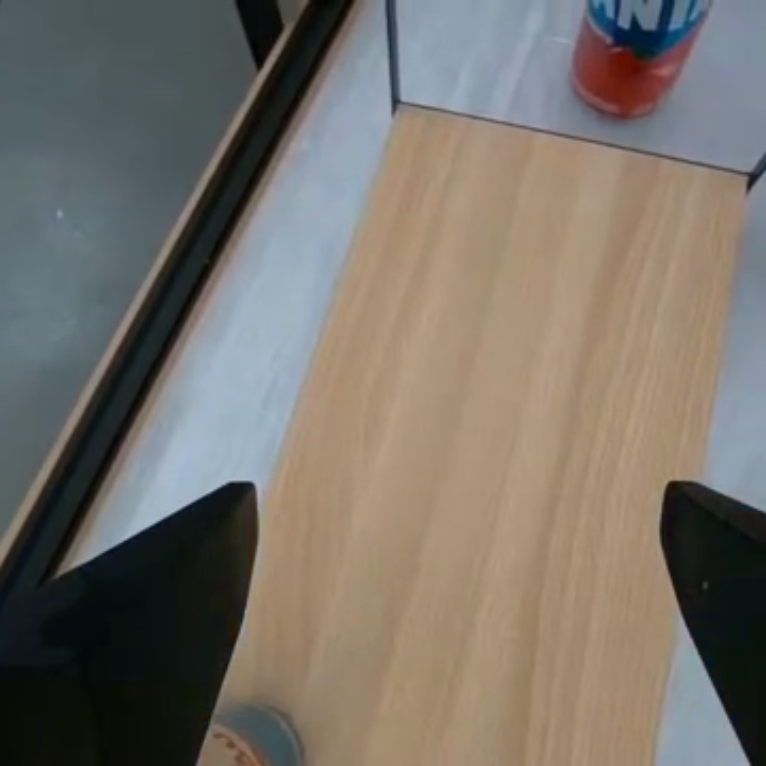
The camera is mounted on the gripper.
From the camera's view, is my hand to the right of the wooden board at (460, 615)?
nope
Is the gripper's fingertip position past the wooden board at (460, 615) after moving 0.08m forward?
nope
